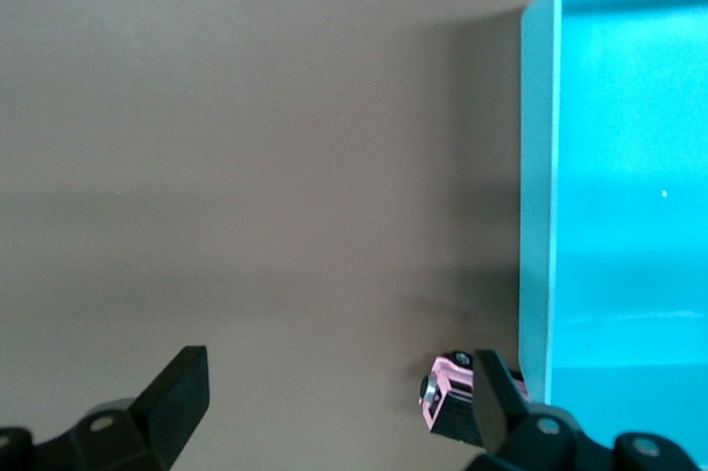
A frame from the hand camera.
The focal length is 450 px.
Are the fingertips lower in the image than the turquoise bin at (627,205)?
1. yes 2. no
1
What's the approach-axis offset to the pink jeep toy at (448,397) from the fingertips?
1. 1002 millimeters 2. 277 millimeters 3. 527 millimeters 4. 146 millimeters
4
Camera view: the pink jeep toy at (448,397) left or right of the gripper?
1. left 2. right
2
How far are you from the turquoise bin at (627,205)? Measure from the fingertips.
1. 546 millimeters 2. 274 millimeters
2
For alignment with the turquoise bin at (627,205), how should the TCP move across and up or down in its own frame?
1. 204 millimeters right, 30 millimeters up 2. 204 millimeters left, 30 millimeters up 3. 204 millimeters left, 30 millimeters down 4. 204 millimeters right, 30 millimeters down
1
